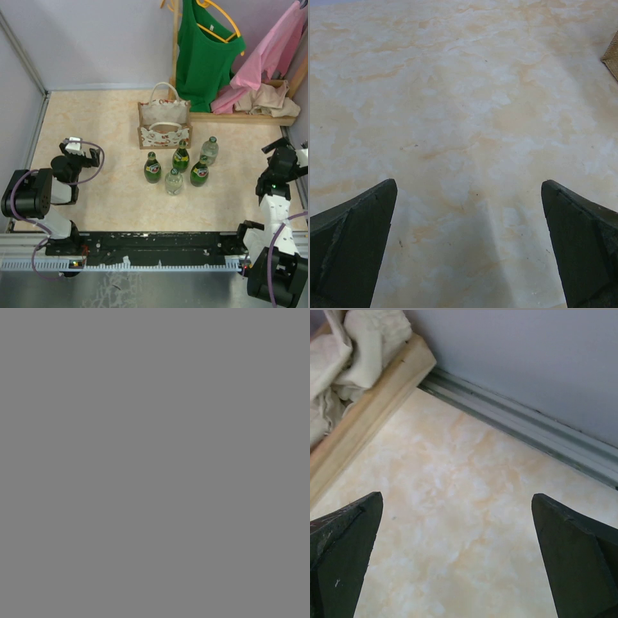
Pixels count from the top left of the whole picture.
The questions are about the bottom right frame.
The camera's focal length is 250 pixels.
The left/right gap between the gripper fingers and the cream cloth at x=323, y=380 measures 18 cm left.
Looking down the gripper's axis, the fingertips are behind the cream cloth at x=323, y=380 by 21 cm.
